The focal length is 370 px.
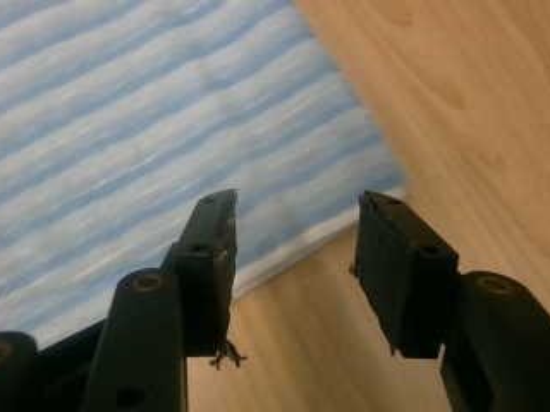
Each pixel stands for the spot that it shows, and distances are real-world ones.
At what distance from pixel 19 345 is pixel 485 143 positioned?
0.20 metres

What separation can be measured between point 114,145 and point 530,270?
0.20 meters

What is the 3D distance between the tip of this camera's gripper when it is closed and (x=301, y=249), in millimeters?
59

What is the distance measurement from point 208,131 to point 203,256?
111 mm

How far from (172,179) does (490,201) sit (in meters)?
0.15

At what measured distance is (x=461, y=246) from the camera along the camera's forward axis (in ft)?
0.58

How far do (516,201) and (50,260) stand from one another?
0.22 m

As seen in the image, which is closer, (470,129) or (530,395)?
(530,395)

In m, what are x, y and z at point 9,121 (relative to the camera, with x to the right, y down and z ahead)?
(-0.122, -0.039, 0.166)

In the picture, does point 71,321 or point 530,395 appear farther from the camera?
point 71,321

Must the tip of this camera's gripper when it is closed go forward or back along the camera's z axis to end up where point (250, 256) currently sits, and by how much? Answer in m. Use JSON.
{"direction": "forward", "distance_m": 0.054}

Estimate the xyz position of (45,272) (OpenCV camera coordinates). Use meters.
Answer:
(-0.099, 0.029, 0.157)

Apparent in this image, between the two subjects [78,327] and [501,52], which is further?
[501,52]

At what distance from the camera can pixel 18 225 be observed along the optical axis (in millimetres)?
159

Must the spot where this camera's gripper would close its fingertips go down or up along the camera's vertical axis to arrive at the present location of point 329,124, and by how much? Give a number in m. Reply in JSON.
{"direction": "up", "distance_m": 0.046}

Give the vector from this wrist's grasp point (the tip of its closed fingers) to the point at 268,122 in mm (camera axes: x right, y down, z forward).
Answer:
(-7, -46, 65)

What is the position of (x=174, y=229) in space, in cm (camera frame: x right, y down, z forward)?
(-4.5, 1.0, 16.5)

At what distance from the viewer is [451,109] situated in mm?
187

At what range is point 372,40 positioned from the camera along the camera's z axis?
18.9 cm

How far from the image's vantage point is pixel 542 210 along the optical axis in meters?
0.18

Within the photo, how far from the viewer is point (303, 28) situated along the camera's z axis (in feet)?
0.61

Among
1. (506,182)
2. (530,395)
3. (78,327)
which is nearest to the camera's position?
(530,395)

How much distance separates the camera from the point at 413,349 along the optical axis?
3.05 inches

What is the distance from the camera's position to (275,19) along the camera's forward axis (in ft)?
0.61

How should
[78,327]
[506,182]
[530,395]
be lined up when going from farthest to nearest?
[506,182], [78,327], [530,395]

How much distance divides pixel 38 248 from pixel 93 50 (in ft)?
0.32

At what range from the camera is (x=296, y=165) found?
175 mm
